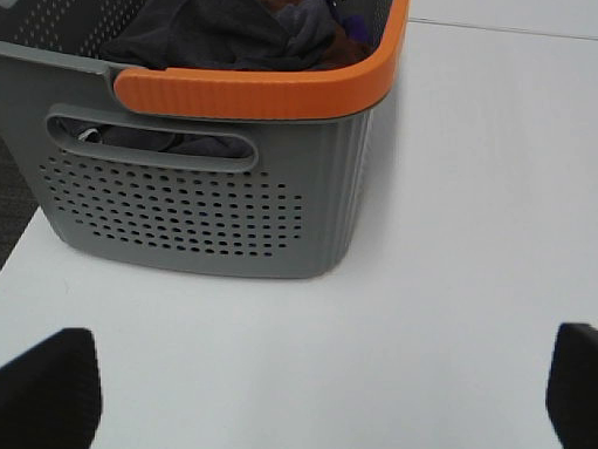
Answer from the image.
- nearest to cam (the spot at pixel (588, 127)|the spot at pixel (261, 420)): the spot at pixel (261, 420)
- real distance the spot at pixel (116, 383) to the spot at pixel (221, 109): 0.201 meters
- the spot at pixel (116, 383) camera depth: 0.385 meters
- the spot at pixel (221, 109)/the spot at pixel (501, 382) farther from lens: the spot at pixel (501, 382)
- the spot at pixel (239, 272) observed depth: 0.429 meters
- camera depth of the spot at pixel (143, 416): 0.370 meters
